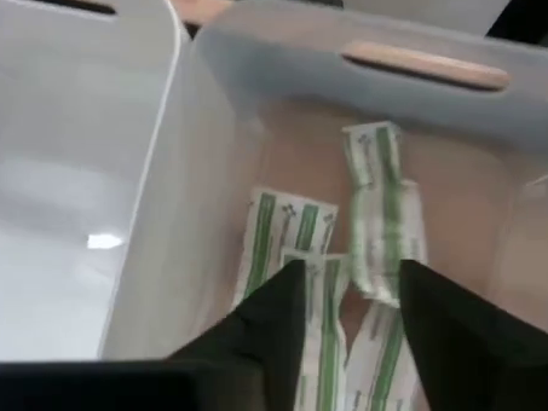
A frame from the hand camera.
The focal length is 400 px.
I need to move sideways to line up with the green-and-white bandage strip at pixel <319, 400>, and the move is 1 cm to the left.
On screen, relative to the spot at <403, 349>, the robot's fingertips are higher.
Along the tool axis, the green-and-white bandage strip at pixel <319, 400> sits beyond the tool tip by 4 cm.
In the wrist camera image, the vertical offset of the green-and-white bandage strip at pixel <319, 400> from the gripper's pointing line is 9 cm down.
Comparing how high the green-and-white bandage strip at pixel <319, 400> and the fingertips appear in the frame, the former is lower.
